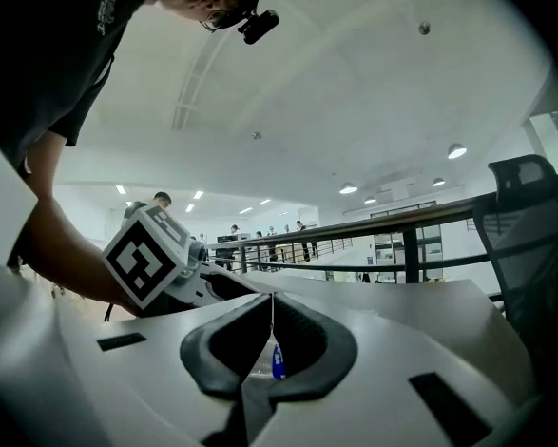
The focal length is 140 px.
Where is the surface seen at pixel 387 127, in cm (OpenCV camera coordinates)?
(284.3, -245.1, 284.2)

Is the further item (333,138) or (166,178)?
(333,138)

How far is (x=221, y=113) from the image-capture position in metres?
2.345

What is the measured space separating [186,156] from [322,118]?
10.192ft

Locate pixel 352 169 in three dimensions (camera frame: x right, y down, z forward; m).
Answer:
(2.576, -1.866, 4.601)

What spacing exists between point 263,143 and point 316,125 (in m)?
1.340

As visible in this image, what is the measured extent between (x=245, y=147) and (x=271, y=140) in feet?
2.283

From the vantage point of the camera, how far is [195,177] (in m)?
2.765

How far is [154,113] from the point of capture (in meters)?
1.711

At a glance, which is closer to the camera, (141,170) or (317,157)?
(141,170)

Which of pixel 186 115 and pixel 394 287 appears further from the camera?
pixel 186 115

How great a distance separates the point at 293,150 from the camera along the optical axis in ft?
12.053

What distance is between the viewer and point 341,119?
9.016 feet

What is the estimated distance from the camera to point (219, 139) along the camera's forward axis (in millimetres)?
2951

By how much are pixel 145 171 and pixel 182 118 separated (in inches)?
49.17

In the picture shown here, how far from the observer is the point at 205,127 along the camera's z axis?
2582 mm

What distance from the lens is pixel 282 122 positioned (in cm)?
280.0
